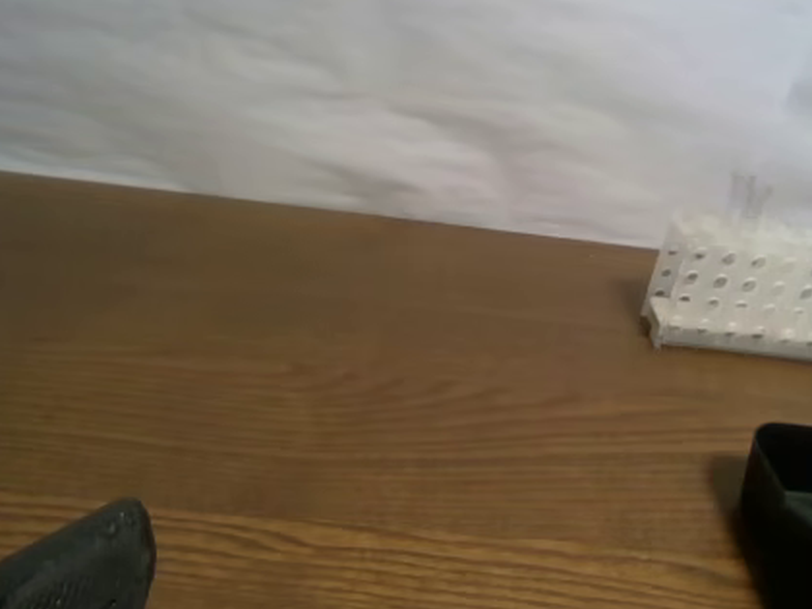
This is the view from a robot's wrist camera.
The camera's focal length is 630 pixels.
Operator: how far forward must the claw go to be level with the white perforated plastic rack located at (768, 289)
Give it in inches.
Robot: 14.4
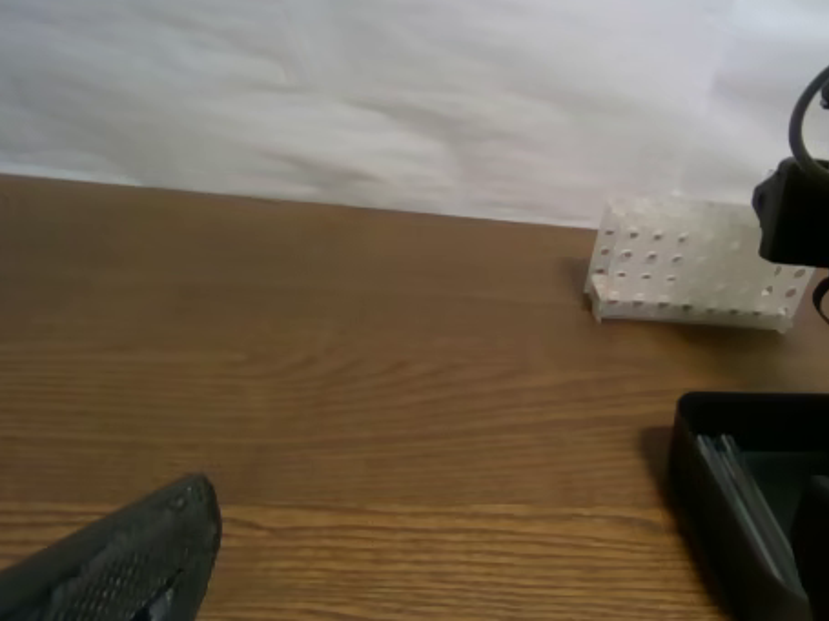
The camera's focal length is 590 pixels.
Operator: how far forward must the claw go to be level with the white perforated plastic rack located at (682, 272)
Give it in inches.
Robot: 15.2
